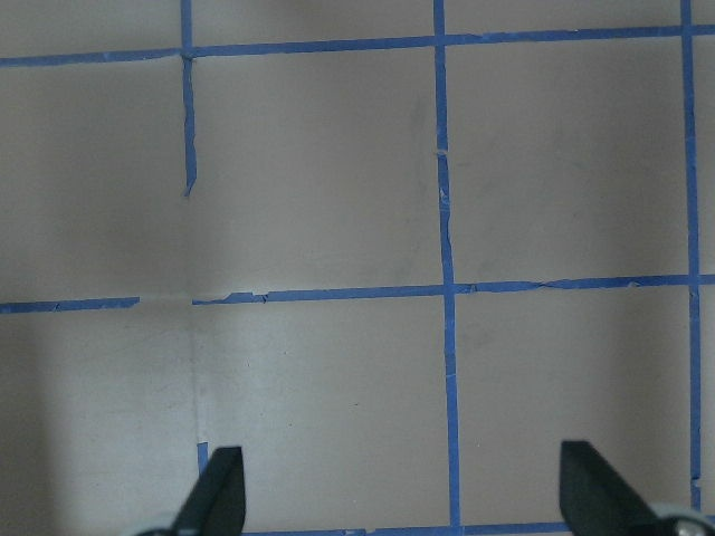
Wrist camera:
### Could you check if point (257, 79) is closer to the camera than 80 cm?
yep

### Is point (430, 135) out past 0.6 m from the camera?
nope

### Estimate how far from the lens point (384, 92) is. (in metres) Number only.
0.501

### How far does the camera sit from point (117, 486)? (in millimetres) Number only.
515

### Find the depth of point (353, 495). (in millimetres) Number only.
511

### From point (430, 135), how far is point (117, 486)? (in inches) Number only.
18.2

